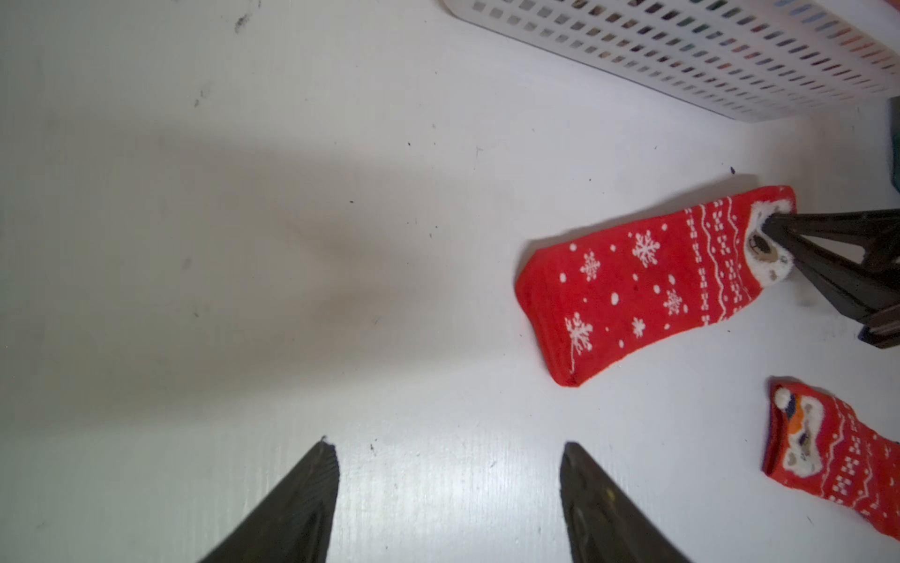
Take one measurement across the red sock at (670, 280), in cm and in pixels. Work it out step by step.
Real span ≈ 7.6 cm
Edge pixels: (644, 220), (691, 328)
Span in the image = √((691 − 644)² + (328 − 220)²) = 118 px
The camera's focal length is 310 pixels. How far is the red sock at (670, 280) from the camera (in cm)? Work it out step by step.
Distance = focal length × real span / span in the image = 310 × 7.6 / 118 = 20.0 cm
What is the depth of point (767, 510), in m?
0.247
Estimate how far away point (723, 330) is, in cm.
24.1
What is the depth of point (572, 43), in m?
0.182
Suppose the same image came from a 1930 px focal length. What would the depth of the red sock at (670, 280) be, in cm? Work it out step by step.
Distance = focal length × real span / span in the image = 1930 × 7.6 / 118 = 124.3 cm
